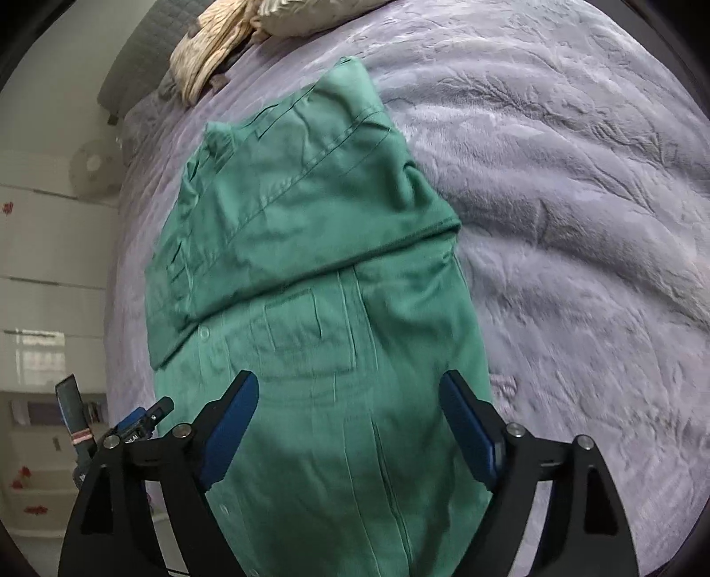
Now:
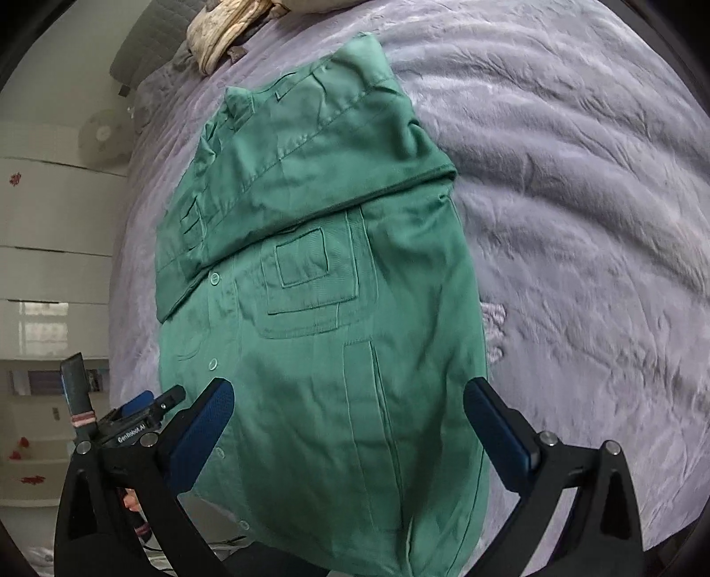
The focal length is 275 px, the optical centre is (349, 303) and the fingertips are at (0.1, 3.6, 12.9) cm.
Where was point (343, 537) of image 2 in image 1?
out of view
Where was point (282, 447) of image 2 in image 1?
[286, 511]
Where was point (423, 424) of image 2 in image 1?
[430, 499]
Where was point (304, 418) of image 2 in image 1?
[307, 489]
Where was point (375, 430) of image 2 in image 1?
[380, 504]
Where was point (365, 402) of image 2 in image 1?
[369, 479]
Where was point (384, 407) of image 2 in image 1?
[389, 484]
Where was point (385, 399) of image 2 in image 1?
[390, 476]
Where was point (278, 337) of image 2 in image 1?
[274, 406]
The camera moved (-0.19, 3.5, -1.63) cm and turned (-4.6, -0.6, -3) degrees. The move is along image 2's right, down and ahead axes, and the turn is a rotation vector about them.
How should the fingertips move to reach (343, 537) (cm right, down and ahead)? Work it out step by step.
In image 1: out of view, so can't triangulate
Depth ≈ 15.3 cm
Right of the camera ≈ -0.5 cm
Down from the camera ≈ 18.0 cm
Offset = (right, down, depth) - fingertips = (-0.5, 18.0, 15.3) - (0.1, 3.6, 12.9) = (-0.6, 14.4, 2.4) cm
Between the fingers? no
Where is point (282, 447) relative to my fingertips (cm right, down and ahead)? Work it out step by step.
In image 1: (286, 511)
Lens distortion: too large to triangulate
Depth ≈ 19.6 cm
Right of the camera ≈ -5.5 cm
Down from the camera ≈ 11.7 cm
Offset = (right, down, depth) - fingertips = (-5.5, 11.7, 19.6) - (0.1, 3.6, 12.9) = (-5.6, 8.1, 6.7) cm
Between the fingers? no
